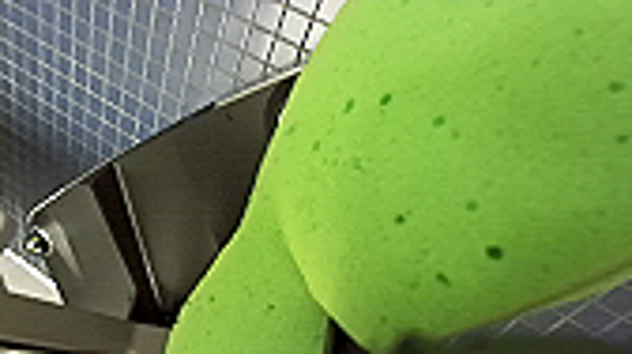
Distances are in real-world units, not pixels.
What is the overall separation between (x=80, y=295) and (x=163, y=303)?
0.186 m

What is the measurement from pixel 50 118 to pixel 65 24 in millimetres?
272

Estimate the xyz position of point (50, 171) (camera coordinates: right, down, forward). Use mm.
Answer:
(-728, -24, 927)

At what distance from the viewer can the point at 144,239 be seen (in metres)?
0.512

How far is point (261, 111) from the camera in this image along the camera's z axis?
1.049 feet

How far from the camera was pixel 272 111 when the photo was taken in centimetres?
31.4

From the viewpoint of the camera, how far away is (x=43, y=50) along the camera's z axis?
0.750 meters

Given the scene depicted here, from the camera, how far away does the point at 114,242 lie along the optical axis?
0.497 meters

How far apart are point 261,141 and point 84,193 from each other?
0.331 meters

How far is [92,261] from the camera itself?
1.766 ft

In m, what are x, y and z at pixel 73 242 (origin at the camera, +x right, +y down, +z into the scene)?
(-0.389, 0.105, 0.543)

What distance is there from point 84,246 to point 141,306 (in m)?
0.141

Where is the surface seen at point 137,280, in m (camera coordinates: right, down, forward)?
(-0.263, 0.156, 0.507)

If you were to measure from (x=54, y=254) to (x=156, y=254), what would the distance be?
22.1 cm

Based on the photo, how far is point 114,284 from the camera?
53.1 centimetres

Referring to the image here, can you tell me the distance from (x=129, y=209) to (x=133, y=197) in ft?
0.095

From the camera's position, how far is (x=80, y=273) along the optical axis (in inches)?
22.25

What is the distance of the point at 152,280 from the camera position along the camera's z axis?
20.50 inches
